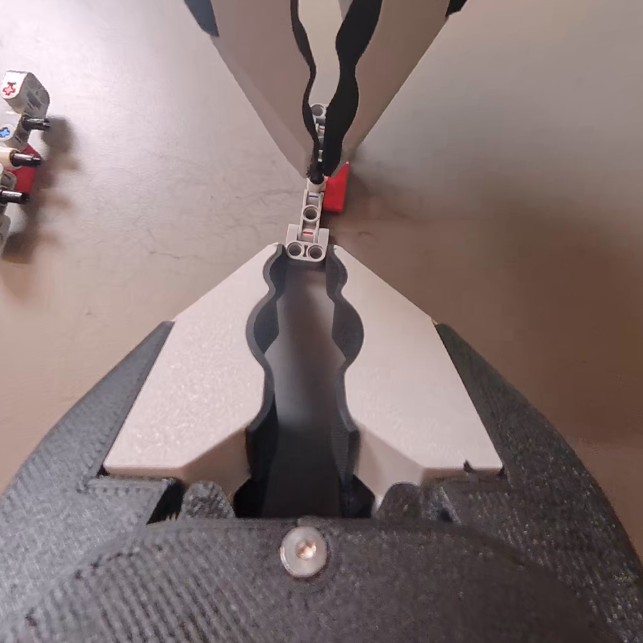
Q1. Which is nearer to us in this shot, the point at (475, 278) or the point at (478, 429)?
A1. point at (478, 429)

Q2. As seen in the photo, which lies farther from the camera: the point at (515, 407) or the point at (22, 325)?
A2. point at (22, 325)

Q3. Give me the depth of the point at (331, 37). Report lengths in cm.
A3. 18

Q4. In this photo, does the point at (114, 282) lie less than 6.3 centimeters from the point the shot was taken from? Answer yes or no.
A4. No

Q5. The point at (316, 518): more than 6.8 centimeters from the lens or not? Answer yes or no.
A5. Yes

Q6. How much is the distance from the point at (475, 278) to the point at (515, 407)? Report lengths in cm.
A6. 9

